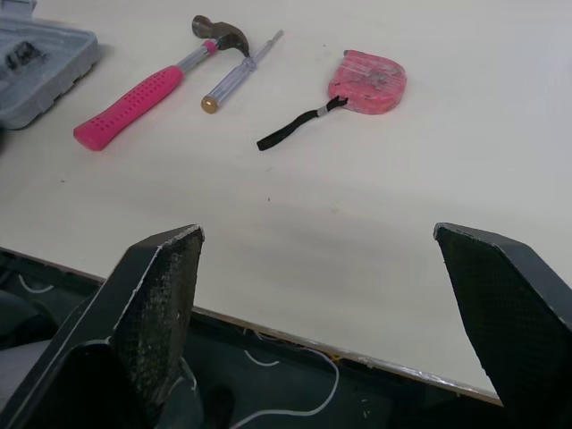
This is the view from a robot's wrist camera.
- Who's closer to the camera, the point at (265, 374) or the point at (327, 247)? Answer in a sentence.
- The point at (327, 247) is the nearer one.
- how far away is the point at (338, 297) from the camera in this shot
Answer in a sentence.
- I'd say 183 mm.
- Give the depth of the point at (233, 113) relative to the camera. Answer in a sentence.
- The point at (233, 113) sits about 273 mm away.
